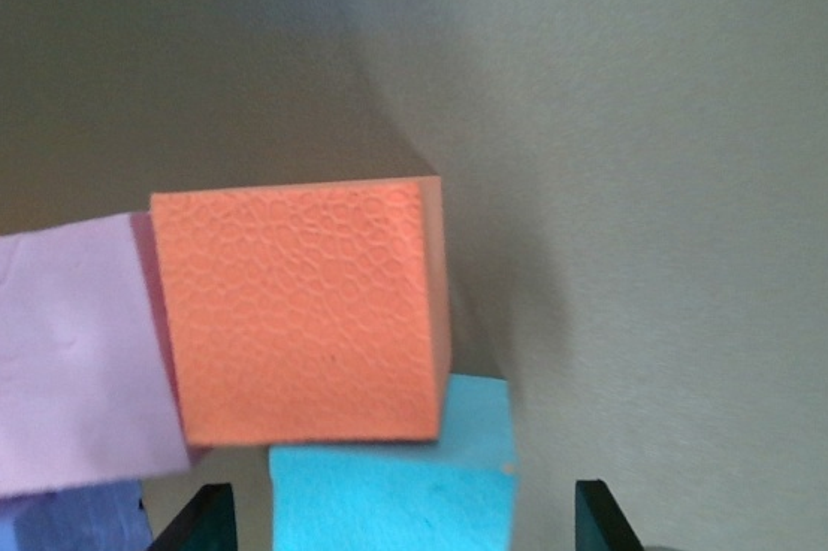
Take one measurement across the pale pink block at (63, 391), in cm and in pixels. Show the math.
Actual span ≈ 6.3 cm
Edges: (40, 232), (78, 486)
Span in pixels = √((78 - 40)² + (486 - 232)²) = 257 px
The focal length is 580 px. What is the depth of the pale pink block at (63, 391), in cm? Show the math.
Distance = focal length × actual span / span in pixels = 580 × 6.3 / 257 = 14.2 cm
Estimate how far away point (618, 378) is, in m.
0.193
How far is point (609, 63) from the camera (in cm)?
17.6
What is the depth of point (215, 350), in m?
0.132
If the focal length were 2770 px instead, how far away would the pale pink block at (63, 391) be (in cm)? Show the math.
Distance = focal length × actual span / span in pixels = 2770 × 6.3 / 257 = 67.9 cm
